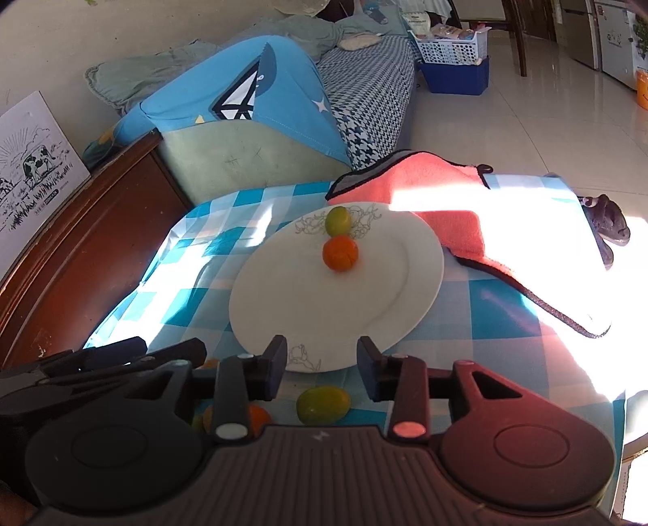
(1) Is the distance from the camera to the pink cloth @ 458,210 smaller than the distance from the camera to pixel 172,507?
Solution: no
(2) Is the distance from the camera to pixel 563,230 smaller than the distance from the camera to pixel 543,323?
Solution: no
(3) Is the distance from the camera to pixel 427,85 smaller than the distance from the camera to the yellow-green fruit @ 323,404?
Solution: no
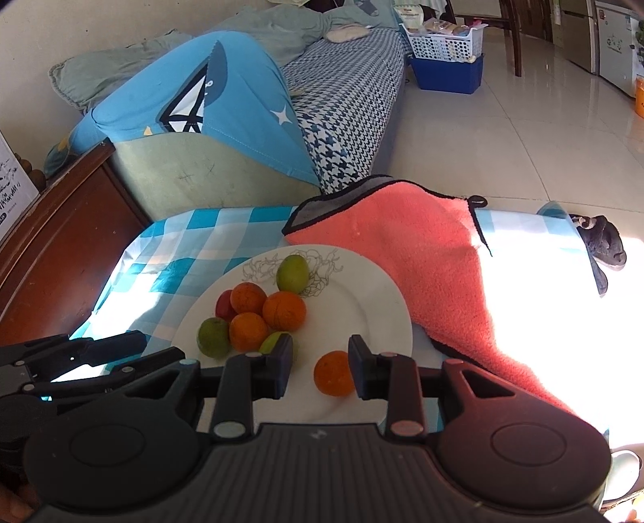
(4) Is the distance from the camera to the separate orange @ 334,372 smaller than the distance from the camera to the white plate @ 361,289?
Solution: yes
(5) Is the distance from the camera to the small red fruit @ 224,304 smaller than the distance from the camera to the coral towel @ 434,258?
Solution: no
(6) Is the distance from the camera to pixel 439,213 smaller than the distance from the camera to the blue cover @ 192,120?
Solution: yes
